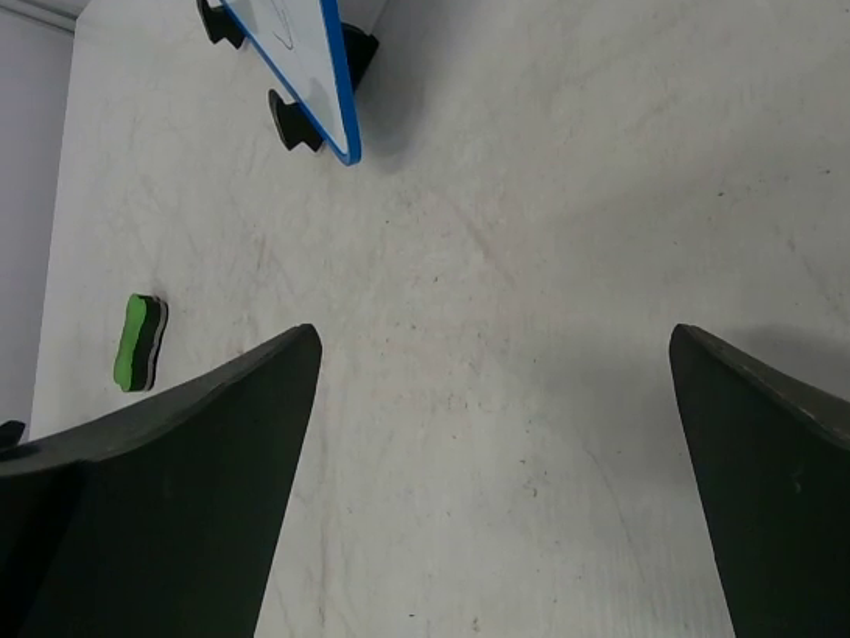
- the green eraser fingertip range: 41.1 cm
